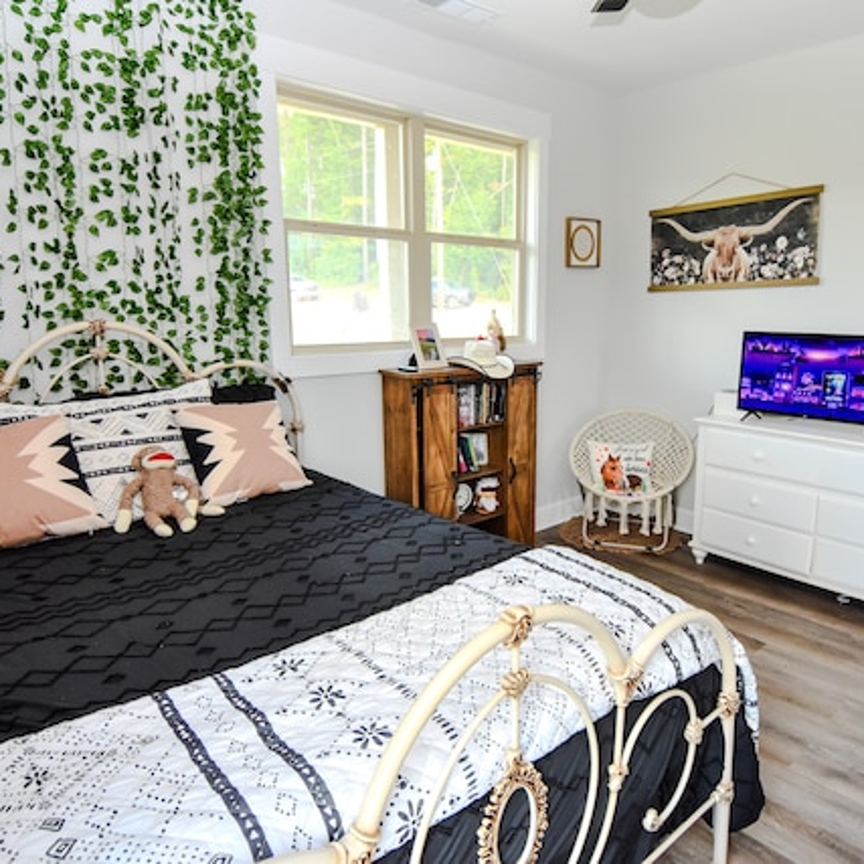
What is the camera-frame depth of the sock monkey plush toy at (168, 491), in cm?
212.9
